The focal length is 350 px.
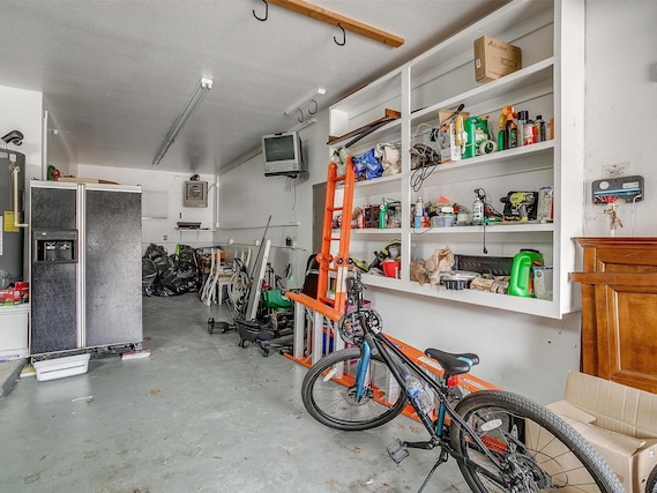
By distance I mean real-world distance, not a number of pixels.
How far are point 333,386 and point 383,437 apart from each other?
71 cm

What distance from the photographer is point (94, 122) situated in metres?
5.02

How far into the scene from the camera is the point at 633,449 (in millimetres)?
1501

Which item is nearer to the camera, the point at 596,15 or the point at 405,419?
the point at 596,15

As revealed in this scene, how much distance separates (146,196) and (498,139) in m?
8.37

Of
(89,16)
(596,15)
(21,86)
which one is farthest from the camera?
(21,86)

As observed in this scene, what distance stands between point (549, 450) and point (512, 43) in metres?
2.52

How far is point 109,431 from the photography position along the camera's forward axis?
2335mm

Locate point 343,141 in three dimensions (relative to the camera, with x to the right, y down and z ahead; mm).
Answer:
(164, -1154, 3840)

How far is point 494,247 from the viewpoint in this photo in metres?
2.55

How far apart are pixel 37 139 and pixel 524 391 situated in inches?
206

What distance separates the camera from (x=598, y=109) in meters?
2.02

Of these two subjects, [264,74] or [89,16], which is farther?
[264,74]

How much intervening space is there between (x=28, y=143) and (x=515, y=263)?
4.88 meters

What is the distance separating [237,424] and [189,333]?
2.59m

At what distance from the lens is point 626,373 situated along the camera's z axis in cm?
177

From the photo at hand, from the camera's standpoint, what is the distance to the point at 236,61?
319 centimetres

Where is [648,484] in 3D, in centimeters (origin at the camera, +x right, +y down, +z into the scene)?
(120, 90, 132)

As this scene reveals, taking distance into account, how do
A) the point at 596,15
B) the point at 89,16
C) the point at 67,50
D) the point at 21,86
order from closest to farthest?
the point at 596,15, the point at 89,16, the point at 67,50, the point at 21,86

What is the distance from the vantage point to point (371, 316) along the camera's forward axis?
216 cm

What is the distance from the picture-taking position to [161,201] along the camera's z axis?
28.5ft

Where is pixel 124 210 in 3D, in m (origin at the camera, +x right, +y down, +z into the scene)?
(-2.20, -0.38, 3.75)
